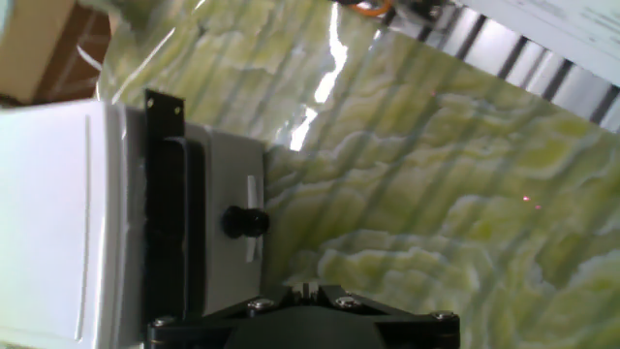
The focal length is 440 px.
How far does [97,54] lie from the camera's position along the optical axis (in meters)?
1.519

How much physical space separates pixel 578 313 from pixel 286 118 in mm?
309

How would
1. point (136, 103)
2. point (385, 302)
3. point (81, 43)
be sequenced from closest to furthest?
point (385, 302)
point (136, 103)
point (81, 43)

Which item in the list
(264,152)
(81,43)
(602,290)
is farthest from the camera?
(81,43)

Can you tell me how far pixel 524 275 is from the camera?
0.358 meters

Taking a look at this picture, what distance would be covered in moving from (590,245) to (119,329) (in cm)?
34.6

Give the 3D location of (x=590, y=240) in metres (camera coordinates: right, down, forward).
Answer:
(0.215, 0.055, 0.341)

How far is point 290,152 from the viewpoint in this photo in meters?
0.451

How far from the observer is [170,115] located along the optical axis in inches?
12.57

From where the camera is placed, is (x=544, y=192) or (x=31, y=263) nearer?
(x=31, y=263)

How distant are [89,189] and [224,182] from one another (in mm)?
123

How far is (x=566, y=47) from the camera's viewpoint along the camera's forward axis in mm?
358

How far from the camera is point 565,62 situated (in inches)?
14.08

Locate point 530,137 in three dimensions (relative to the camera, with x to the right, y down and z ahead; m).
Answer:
(0.179, -0.027, 0.363)

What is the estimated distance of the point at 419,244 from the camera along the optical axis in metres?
0.393

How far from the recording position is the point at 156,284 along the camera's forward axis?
297 mm

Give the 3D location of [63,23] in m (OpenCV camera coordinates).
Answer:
(-0.790, -0.464, 1.392)

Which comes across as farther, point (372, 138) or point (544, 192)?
point (372, 138)

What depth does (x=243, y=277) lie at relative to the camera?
415mm

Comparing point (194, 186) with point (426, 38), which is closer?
point (194, 186)

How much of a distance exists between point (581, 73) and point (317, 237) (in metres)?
0.268

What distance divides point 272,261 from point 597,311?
28.3 centimetres

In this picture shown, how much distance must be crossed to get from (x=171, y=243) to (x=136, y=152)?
0.067m
